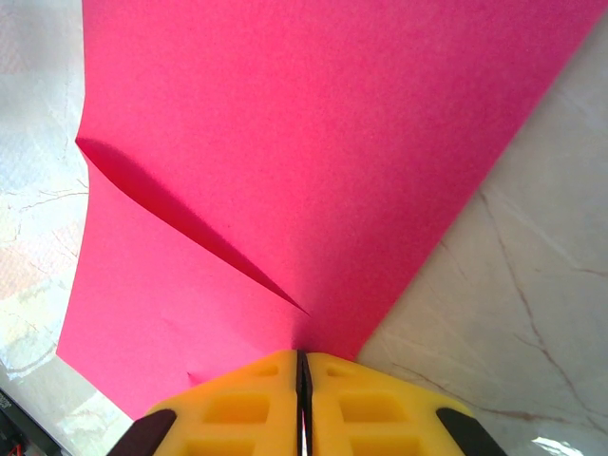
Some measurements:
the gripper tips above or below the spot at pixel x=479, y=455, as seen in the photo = above
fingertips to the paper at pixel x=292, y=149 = 0.06 meters
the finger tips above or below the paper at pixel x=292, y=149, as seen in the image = below
